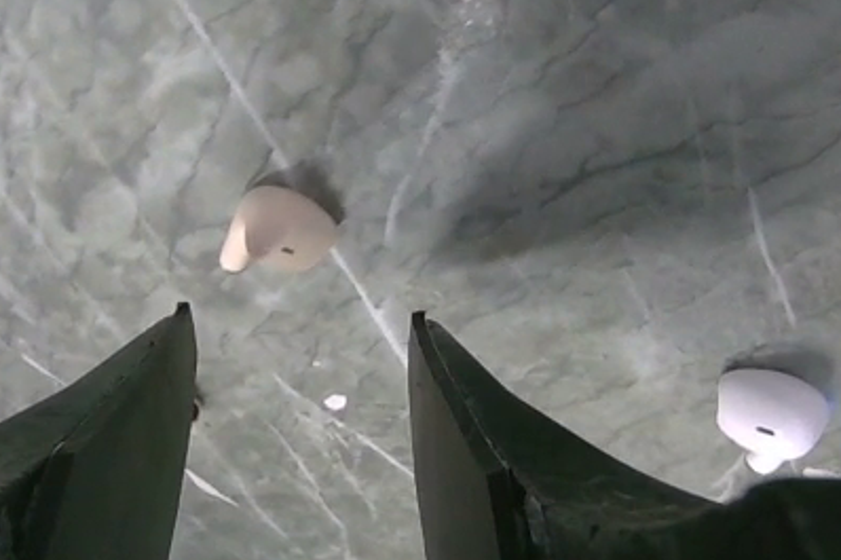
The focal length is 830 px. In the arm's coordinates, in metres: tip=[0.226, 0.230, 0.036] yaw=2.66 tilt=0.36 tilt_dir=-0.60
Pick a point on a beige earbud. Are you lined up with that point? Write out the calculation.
Beige earbud: pixel (284, 231)
Where the gripper would land: (343, 245)
Gap right in the image ≈ -0.010 m
Gap up in the image ≈ 0.006 m
Image right, in the arm's axes = (cos(yaw), sin(yaw)) = (cos(2.66), sin(2.66)) = (-0.886, 0.463)
Image up, in the arm's axes = (-sin(yaw), cos(yaw)) = (-0.463, -0.886)
Move = gap right × image right + gap up × image up = -0.010 × (-0.886, 0.463) + 0.006 × (-0.463, -0.886) = (0.006, -0.010) m
New position = tip + move = (0.226, 0.230) + (0.006, -0.010) = (0.232, 0.220) m
Length of the move = √(0.006² + (-0.010)²) = 0.012 m
Lined up (within 0.02 m)? 0.012 < 0.02, so yes
